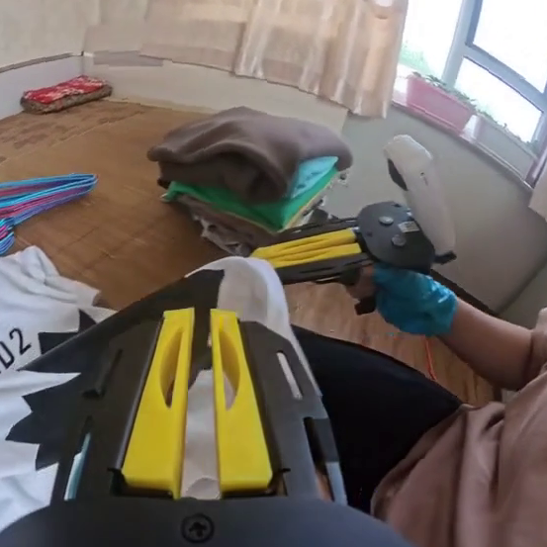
Prompt: Give the 3D distance separating pixel (359, 136) and pixel (247, 343).
Response: 185.4 centimetres

Prompt: Pixel (303, 295) to pixel (165, 230), how far?
Response: 98.7 centimetres

Prompt: What's the camera's distance to pixel (265, 219)?
Response: 53.5 centimetres

Prompt: Range to pixel (359, 136)?
Response: 163.3 centimetres

